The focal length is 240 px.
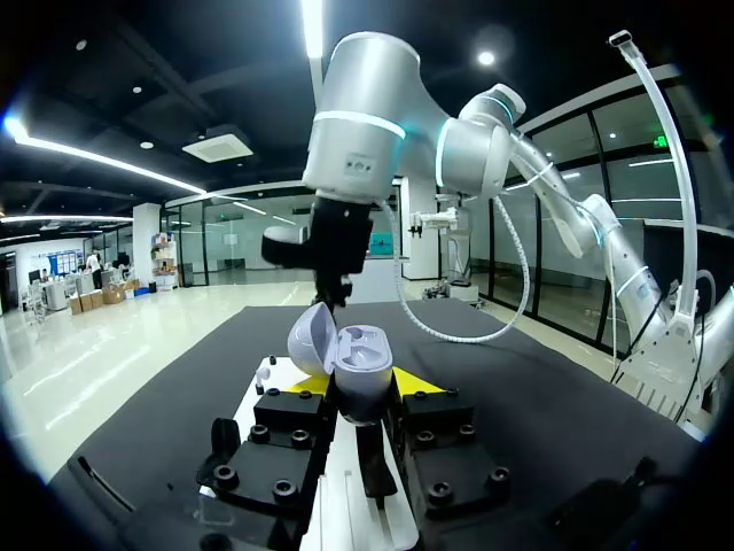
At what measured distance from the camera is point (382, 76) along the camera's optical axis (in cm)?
16.0

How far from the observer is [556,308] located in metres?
2.02

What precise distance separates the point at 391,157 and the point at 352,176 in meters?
0.04

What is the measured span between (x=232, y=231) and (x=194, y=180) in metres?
1.41

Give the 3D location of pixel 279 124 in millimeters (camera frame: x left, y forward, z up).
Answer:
(1214, 2567, 2055)

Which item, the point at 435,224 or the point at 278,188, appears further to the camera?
the point at 278,188

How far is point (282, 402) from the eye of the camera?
7.7cm

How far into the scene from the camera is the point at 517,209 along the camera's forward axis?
2570 mm

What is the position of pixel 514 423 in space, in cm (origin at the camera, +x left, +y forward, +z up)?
(-14.9, 18.5, -14.9)

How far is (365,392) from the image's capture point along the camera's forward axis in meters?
0.10

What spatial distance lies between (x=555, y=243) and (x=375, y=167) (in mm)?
2708

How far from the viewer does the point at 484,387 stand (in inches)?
10.37

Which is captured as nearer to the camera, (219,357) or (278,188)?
(219,357)

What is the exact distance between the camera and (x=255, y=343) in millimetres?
427

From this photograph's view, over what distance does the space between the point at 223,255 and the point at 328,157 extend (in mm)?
5288

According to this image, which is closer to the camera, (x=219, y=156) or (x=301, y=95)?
(x=301, y=95)

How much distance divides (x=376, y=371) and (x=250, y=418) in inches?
8.03

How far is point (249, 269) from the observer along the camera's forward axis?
4.54 m

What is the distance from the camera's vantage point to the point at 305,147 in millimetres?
3378

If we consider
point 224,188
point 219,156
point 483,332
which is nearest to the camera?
point 483,332

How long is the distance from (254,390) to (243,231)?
16.461 ft

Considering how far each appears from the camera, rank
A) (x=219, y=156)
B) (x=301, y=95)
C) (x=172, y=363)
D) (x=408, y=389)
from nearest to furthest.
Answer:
(x=408, y=389) < (x=172, y=363) < (x=301, y=95) < (x=219, y=156)

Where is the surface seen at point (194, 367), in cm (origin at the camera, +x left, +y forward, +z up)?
(29.1, 30.1, -14.6)
